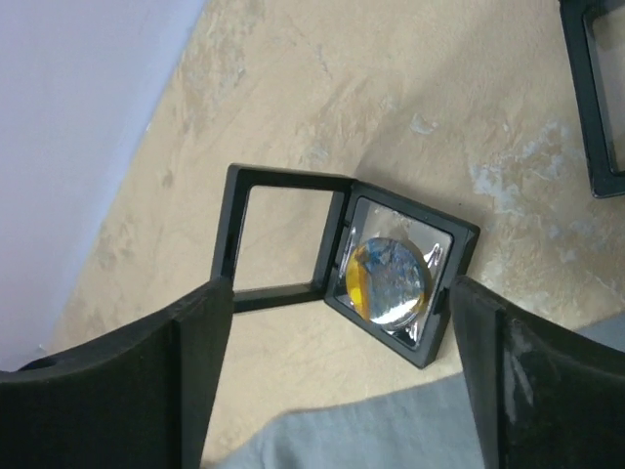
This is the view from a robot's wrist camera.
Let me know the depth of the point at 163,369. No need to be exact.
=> Roughly 4 in.
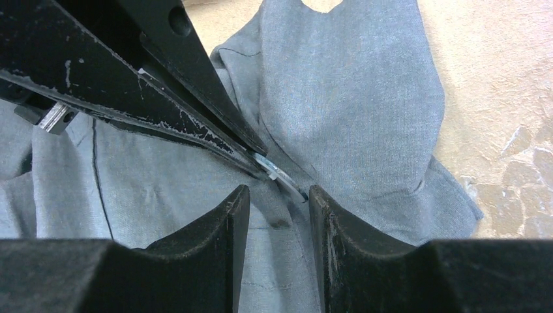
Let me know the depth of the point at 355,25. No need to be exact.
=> Roughly 6 in.
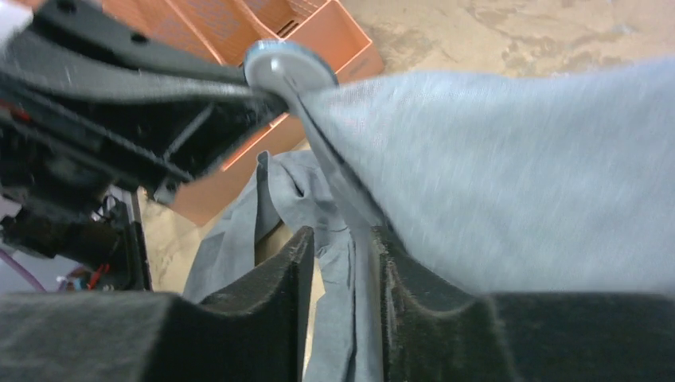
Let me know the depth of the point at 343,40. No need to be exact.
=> Roughly 18 in.
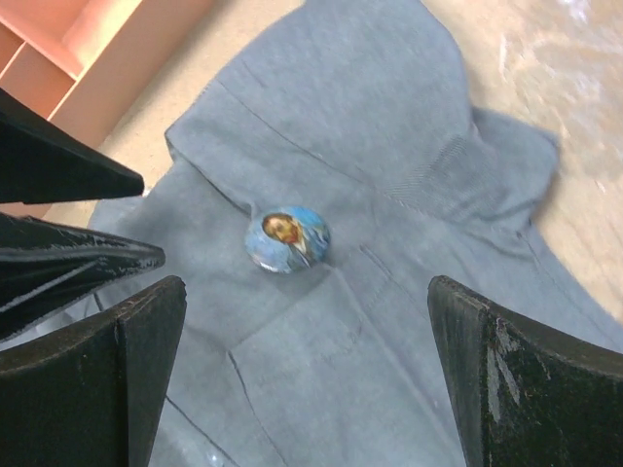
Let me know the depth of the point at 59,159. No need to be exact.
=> Roughly 7 in.
